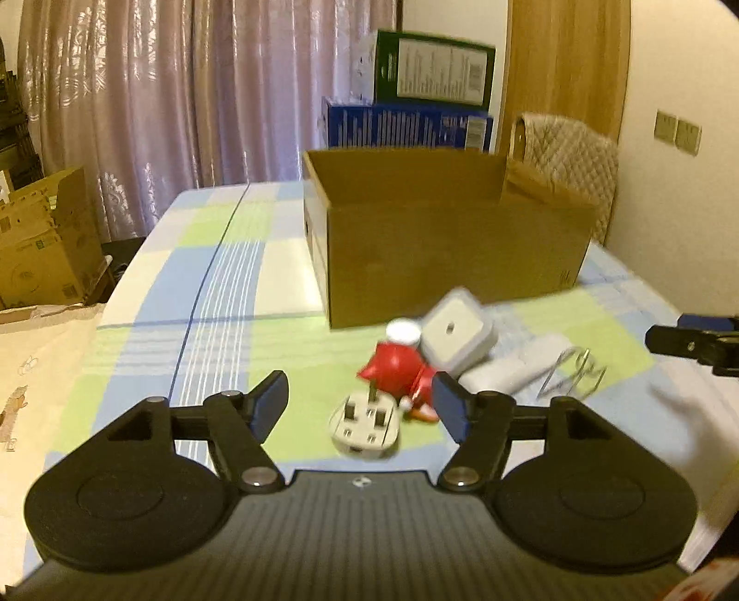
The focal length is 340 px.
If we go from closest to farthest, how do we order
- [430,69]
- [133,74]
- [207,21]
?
[430,69] < [207,21] < [133,74]

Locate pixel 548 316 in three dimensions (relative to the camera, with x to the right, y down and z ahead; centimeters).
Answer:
(22.2, 2.8, 36.7)

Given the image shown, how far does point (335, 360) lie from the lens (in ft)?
1.016

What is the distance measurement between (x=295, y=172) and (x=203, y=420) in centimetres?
152.9

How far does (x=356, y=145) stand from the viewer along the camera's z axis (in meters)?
0.508

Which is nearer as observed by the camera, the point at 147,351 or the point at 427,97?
the point at 147,351

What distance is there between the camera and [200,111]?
1.164 meters

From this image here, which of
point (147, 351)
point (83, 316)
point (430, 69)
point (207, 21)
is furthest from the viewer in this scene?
point (207, 21)

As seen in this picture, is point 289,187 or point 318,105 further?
point 318,105

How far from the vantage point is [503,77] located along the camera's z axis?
669mm

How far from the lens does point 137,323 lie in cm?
33.0

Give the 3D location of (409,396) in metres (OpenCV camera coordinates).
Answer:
(0.037, 0.077, 0.249)

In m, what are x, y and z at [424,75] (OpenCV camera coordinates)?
(0.100, -0.341, 0.455)

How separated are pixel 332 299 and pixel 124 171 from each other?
1.531 meters

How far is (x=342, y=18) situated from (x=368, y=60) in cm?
97.3

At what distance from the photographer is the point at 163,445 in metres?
0.065

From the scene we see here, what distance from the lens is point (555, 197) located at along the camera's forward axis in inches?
16.16

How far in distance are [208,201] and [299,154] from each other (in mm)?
917

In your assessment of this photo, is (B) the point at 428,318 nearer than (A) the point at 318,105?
Yes

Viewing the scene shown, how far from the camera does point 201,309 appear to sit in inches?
14.13

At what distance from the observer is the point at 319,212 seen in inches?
12.22

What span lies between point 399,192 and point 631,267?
35.20 inches

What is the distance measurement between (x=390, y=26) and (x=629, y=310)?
1426 millimetres
